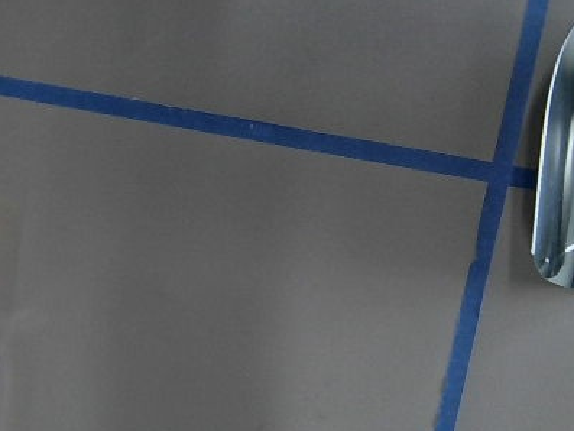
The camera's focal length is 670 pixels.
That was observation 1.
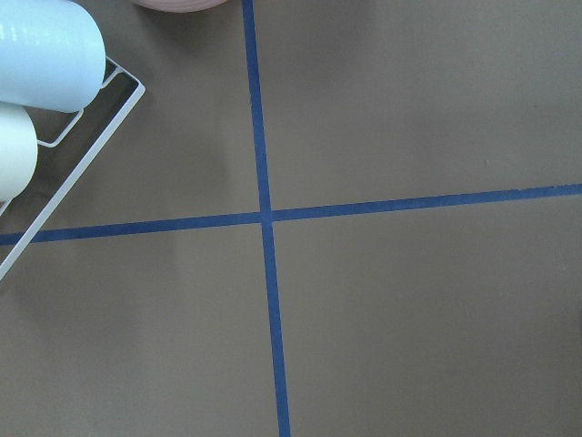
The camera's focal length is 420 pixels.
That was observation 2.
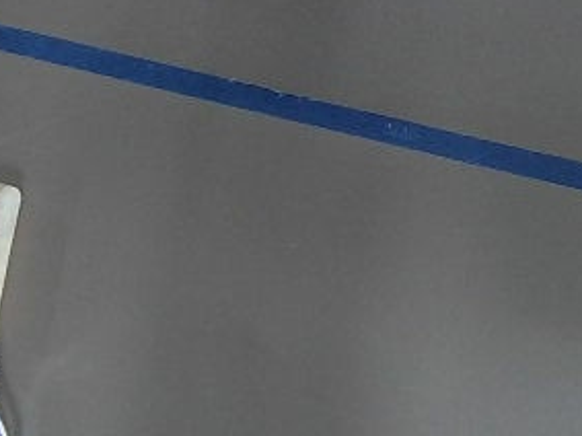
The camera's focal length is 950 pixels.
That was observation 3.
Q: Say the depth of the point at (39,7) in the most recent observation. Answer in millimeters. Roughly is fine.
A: 372 mm
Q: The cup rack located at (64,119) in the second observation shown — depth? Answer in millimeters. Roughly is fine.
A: 368 mm
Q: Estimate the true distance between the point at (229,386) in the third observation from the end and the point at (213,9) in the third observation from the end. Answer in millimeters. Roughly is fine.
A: 193 mm
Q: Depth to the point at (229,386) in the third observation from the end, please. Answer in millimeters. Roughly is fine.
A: 343 mm
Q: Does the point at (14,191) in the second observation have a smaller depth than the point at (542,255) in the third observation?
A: yes
